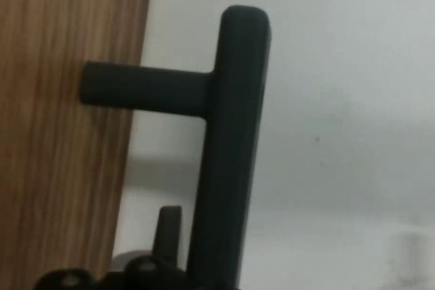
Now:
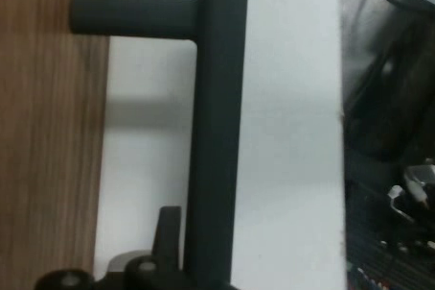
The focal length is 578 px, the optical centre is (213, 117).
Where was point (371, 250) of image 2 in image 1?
out of view
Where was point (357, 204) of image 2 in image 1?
out of view
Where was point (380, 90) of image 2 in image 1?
out of view
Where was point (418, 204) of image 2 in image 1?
out of view
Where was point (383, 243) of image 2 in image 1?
out of view
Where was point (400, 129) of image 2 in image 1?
out of view
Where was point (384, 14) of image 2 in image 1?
out of view
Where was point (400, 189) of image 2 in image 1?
out of view
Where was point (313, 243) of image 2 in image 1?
out of view
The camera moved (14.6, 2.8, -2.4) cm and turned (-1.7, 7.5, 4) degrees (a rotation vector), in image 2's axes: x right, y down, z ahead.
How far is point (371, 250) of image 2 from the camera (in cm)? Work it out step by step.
In image 1: out of view, so can't triangulate
Estimated depth ≈ 61.2 cm
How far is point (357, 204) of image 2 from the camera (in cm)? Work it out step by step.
In image 1: out of view, so can't triangulate
Estimated depth ≈ 61.5 cm
